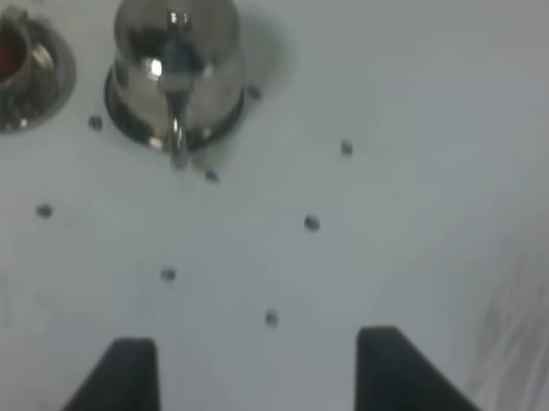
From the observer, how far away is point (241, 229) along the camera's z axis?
52.9 cm

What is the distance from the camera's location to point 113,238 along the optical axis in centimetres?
51.3

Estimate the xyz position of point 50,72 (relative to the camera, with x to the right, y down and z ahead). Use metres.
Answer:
(-0.155, -0.093, 0.549)

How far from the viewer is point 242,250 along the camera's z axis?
20.61 inches

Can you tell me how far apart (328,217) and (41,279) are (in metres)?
0.190

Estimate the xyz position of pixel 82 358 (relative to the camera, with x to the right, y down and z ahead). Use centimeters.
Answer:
(-11.4, 9.1, 48.1)

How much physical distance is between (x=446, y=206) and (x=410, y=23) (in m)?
0.154

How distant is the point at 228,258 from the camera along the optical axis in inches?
20.47

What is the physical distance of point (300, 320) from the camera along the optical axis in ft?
1.676

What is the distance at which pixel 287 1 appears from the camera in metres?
0.610

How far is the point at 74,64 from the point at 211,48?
0.130 m

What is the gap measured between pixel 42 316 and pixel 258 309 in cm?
13.2

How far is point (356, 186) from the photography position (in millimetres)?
555

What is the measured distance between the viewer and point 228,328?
1.646ft

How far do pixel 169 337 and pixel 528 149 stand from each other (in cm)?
28.8

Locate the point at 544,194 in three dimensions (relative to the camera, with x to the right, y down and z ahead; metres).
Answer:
(0.186, -0.008, 0.575)

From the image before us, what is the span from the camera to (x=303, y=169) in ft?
1.818

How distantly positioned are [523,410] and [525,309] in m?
0.064
